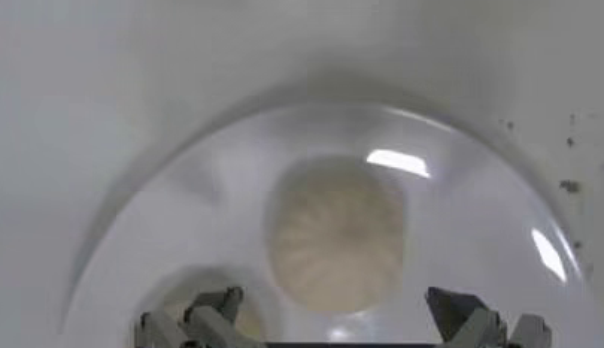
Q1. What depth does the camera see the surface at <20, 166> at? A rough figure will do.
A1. That's 27 cm.

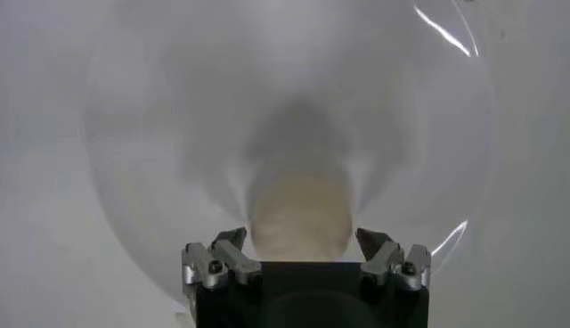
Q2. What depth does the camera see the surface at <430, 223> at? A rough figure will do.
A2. That's 26 cm.

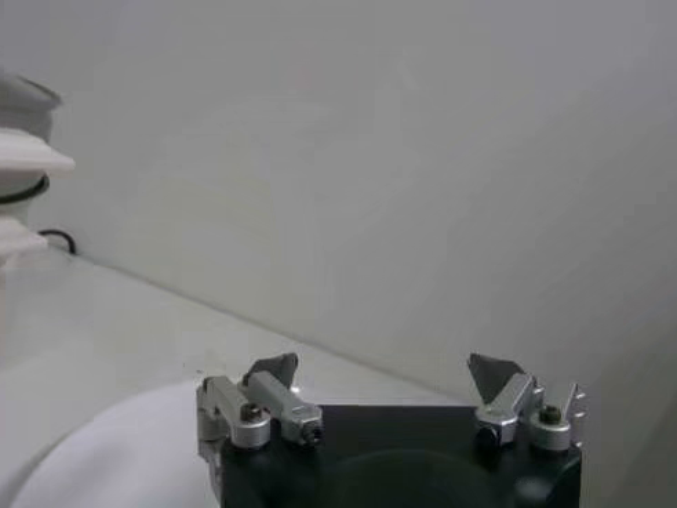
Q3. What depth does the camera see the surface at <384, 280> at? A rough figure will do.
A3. That's 56 cm.

